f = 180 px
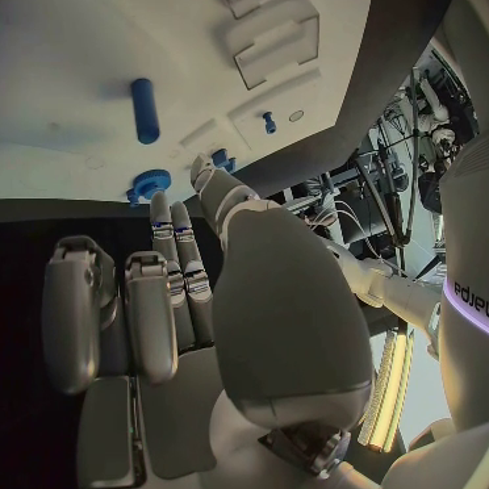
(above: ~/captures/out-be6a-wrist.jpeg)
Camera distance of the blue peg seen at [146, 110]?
9.1 cm

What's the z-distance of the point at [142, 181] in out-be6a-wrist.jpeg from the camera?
22.4 cm

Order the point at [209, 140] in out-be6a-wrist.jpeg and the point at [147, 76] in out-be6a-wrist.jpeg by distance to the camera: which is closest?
The point at [147, 76] in out-be6a-wrist.jpeg

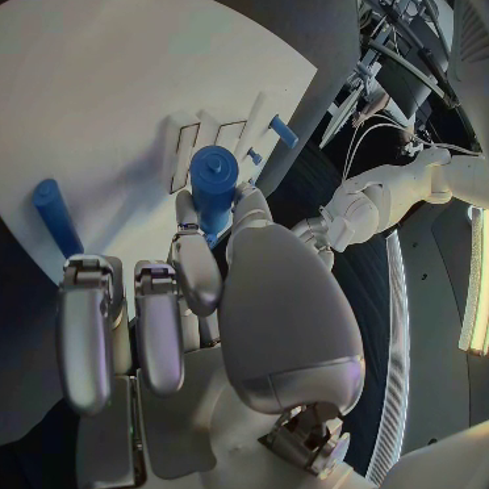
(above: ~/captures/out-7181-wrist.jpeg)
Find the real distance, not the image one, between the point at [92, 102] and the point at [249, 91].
14.1 cm

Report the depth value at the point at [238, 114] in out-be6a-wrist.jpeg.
18.7 cm

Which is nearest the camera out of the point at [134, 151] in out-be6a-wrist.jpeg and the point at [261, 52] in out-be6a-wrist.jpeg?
The point at [261, 52] in out-be6a-wrist.jpeg

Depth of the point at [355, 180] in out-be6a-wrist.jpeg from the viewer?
134.3 cm

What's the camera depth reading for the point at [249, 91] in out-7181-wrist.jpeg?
15.1 cm

